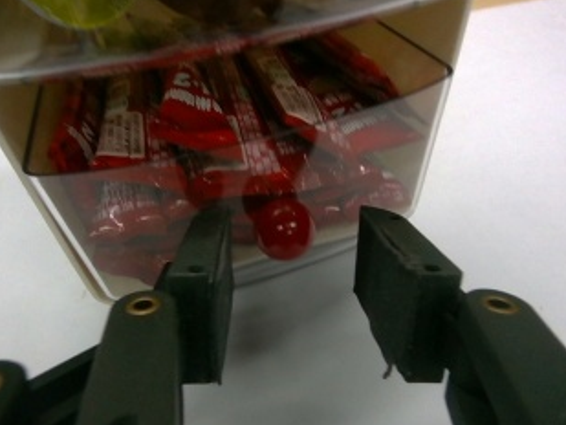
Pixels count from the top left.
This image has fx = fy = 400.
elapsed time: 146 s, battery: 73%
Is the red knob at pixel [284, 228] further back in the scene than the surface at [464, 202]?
no
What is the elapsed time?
146 s
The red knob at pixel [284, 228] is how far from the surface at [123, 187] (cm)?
4.9 centimetres
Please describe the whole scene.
Two dark gripper fingers reach toward a small drawer unit standing on a white surface. The lower drawer has a clear front with a round red knob and is filled with snacks in red wrappers. Part of another drawer is visible above it, with something yellow-green inside.
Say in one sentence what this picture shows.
A black gripper is positioned in front of the red knob of a clear-fronted drawer full of red-wrapped packets.
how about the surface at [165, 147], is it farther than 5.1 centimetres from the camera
yes
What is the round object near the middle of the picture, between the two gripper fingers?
A red drawer knob
